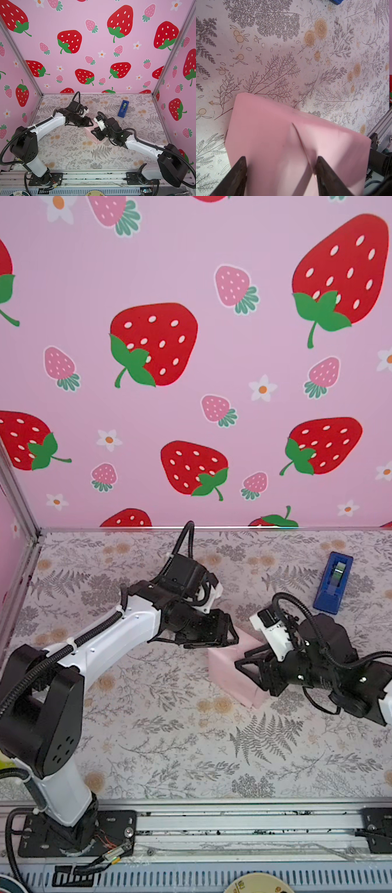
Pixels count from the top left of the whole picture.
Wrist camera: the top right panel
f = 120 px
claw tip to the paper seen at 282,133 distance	3.0 cm
